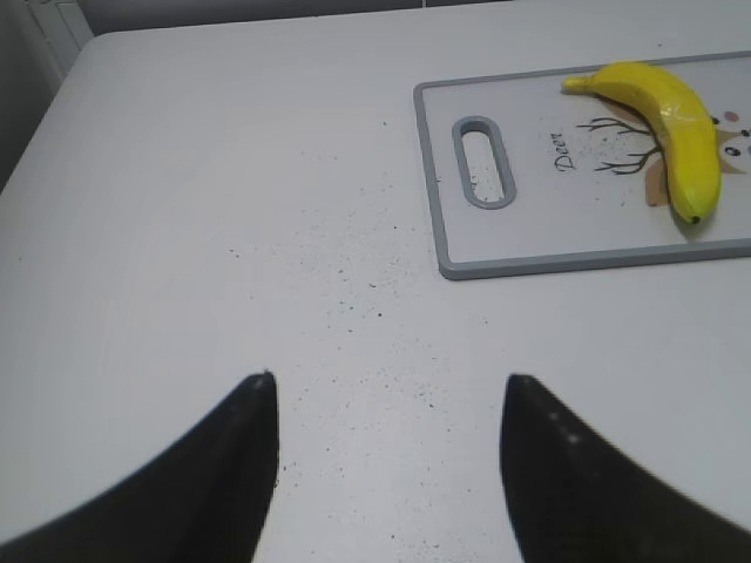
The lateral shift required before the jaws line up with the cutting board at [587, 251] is fourteen centimetres right.
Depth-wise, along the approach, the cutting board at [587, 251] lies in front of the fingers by twenty-nine centimetres.
